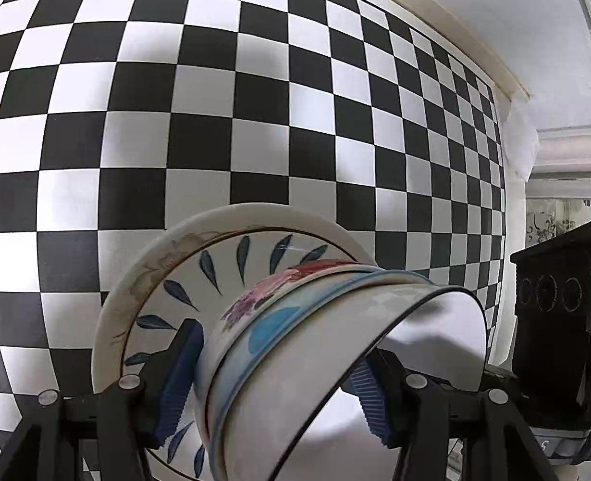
How much extra depth does pixel (373, 219) have over pixel (40, 352)? -> 111 mm
How much extra depth does pixel (427, 198) have over the checkered tablecloth at (126, 112)? -> 125 mm
How much extra depth does pixel (333, 17) have over pixel (404, 325)? -> 76 mm
